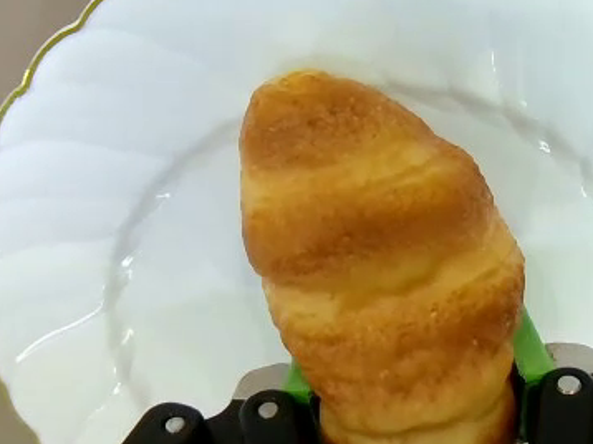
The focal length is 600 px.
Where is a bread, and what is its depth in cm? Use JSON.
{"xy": [376, 262], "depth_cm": 10.4}
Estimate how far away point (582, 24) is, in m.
0.120
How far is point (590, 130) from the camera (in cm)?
13.2
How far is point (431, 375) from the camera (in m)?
0.102
